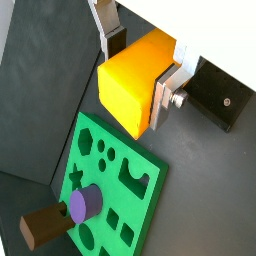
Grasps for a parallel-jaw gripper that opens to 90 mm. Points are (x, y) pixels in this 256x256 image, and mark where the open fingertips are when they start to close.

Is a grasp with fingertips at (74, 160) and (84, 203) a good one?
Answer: No

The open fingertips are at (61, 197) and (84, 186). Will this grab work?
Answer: No

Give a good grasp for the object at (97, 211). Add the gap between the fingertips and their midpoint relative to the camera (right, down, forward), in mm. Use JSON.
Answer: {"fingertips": [[84, 180], [92, 224]], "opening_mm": 71, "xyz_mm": [-79, 118, 337]}

